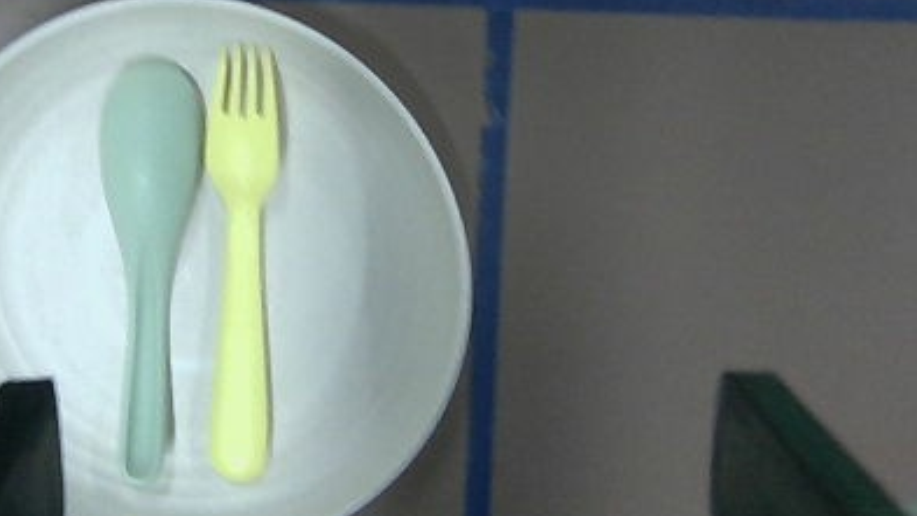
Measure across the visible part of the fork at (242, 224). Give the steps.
Real size ≈ 16.0 cm
Edges: (242, 45), (242, 482)
Apparent size = 482 - 45 = 437 px
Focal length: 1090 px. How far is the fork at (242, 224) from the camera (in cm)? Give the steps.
Depth = focal length * real size / apparent size = 1090 * 16.0 / 437 = 39.9 cm
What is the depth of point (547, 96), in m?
0.39
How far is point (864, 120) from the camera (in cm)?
39.0
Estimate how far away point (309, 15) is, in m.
0.38
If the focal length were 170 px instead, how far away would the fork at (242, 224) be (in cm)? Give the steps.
Depth = focal length * real size / apparent size = 170 * 16.0 / 437 = 6.2 cm
